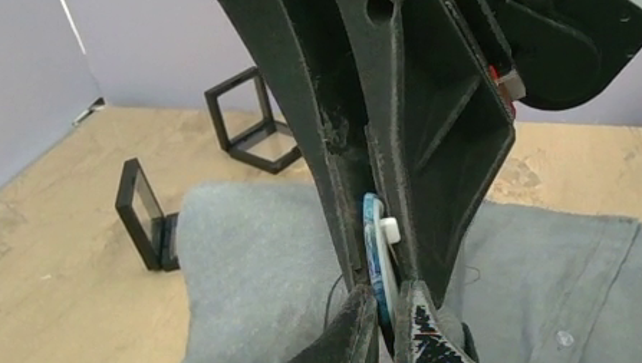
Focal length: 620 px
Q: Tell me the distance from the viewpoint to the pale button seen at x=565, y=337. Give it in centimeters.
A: 39
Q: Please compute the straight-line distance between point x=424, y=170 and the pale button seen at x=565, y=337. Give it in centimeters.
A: 27
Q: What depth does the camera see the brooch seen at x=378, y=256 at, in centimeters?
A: 15
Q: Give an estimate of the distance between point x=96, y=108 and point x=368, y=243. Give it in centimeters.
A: 78
